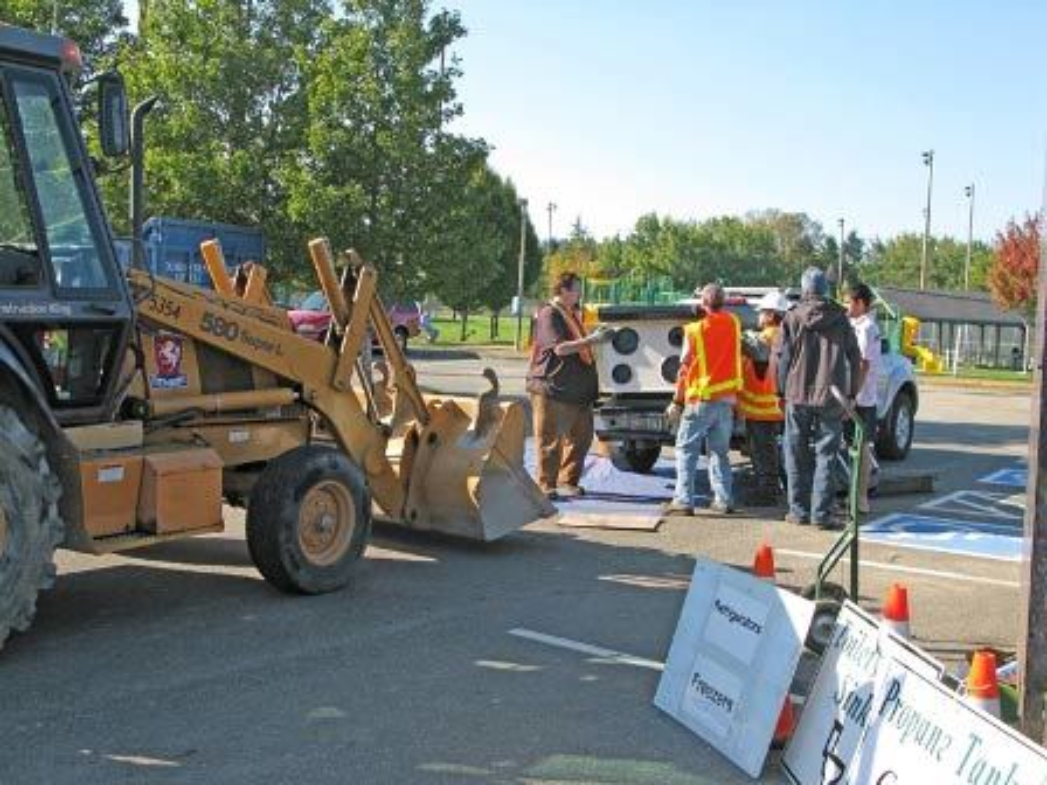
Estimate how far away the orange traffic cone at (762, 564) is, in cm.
514.8
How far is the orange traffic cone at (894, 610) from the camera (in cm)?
477.5
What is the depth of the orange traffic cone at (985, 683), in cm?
402.3
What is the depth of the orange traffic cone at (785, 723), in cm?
482.8
